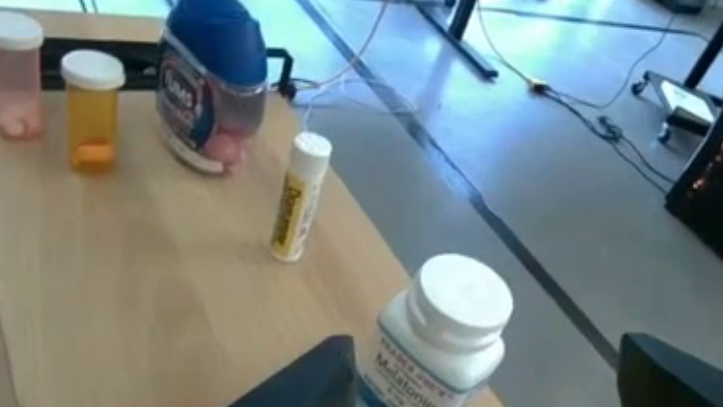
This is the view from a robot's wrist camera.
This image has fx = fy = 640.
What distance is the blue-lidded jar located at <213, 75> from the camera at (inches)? 12.7 in
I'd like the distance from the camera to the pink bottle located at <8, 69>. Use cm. 31.3 cm
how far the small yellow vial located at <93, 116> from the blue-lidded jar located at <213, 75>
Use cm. 6.4 cm
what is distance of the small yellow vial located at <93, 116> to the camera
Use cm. 32.2 cm
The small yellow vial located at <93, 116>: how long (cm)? 6.3 cm
